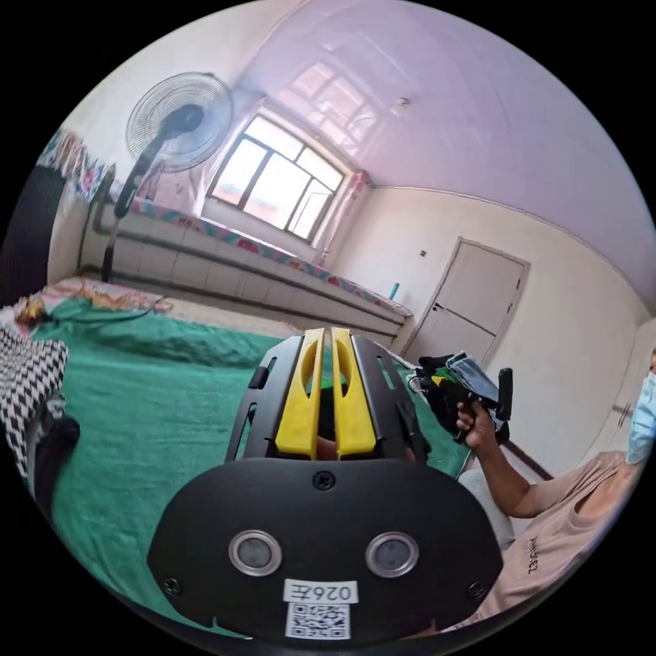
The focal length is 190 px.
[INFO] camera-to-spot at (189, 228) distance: 1.07 m
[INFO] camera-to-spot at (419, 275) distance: 3.40 m
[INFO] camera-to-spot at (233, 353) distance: 0.67 m
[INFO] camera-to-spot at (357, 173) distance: 4.05 m
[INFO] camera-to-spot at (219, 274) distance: 1.38 m
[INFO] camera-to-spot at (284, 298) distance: 1.86 m
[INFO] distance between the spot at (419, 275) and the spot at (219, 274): 3.38 m
